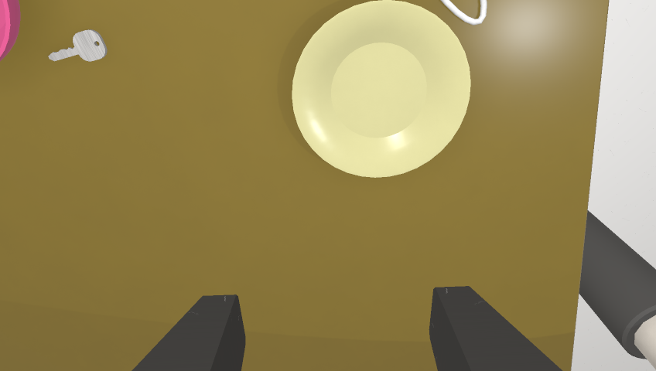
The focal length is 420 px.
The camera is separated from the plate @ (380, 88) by 0.361m.
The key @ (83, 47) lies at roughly 0.344m from the camera.
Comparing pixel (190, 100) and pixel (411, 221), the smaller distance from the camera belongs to pixel (190, 100).
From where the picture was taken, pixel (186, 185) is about 0.405m away.
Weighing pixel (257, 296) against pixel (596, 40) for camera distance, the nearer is pixel (596, 40).
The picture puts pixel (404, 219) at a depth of 0.425m.
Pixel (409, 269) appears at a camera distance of 0.453m.
